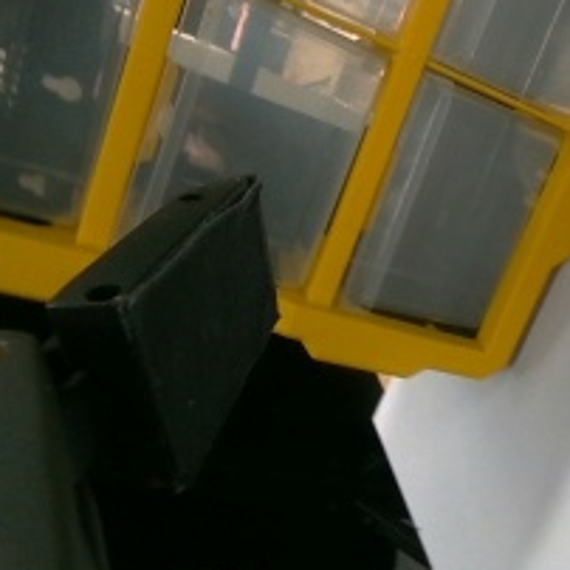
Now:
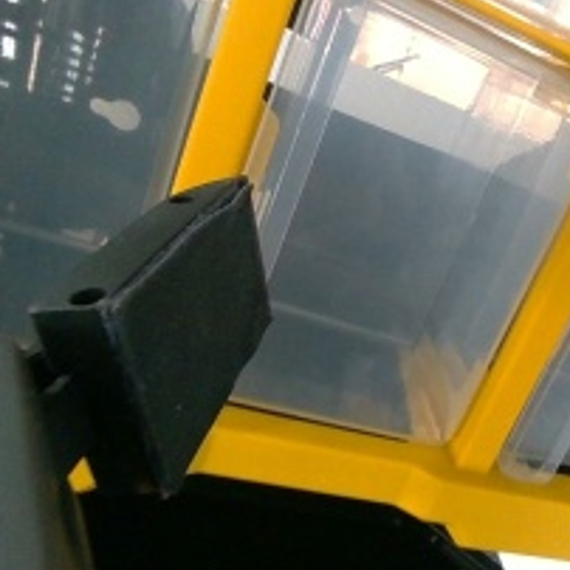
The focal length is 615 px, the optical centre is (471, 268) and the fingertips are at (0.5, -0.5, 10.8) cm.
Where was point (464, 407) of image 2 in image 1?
[311, 261]
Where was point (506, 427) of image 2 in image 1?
[339, 272]
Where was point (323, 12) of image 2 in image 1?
[198, 13]
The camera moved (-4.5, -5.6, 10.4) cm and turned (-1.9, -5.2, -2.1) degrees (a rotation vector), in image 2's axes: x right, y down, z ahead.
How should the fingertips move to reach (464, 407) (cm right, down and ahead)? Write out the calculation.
Match in image 1: (311, 261)
Lens distortion: small
Without the rotation = (311, 261) rotated by (1.9, 5.2, 2.1) degrees = (370, 236)
Disparity in y = 236 − 407 = -171 px
Pixels from centre = 236 − 268 = -32 px
Depth = (focal length × move down − pixels from centre × move ahead) / disparity = (615 × (-5.6) − (-32) × 10.4) / (-171) = (-3444 − (-332.8)) / (-171) = -3111.2 / (-171) = 18.2 cm
Right of the camera = (x − centre x) × depth / focal length = (464 − 471) × 18.2 / 615 = -0.2 cm
Down from the camera = (y − centre y) × depth / focal length = (407 − 268) × 18.2 / 615 = 4.1 cm
Offset = (right, down, depth) − fingertips = (-0.2, 4.1, 18.2) − (0.5, -0.5, 10.8) = (-0.7, 4.6, 7.4) cm
Between the fingers? no
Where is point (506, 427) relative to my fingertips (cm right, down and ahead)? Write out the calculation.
Match in image 1: (339, 272)
Lens distortion: small
Without the rotation = (339, 272) rotated by (1.9, 5.2, 2.1) degrees = (397, 248)
Disparity in y = 248 − 427 = -179 px
Pixels from centre = 248 − 268 = -20 px
Depth = (focal length × move down − pixels from centre × move ahead) / disparity = (615 × (-5.6) − (-20) × 10.4) / (-179) = (-3444 − (-208)) / (-179) = -3236 / (-179) = 18.1 cm
Right of the camera = (x − centre x) × depth / focal length = (506 − 471) × 18.1 / 615 = 1.0 cm
Down from the camera = (y − centre y) × depth / focal length = (427 − 268) × 18.1 / 615 = 4.7 cm
Offset = (right, down, depth) − fingertips = (1.0, 4.7, 18.1) − (0.5, -0.5, 10.8) = (0.5, 5.2, 7.3) cm
Between the fingers? no
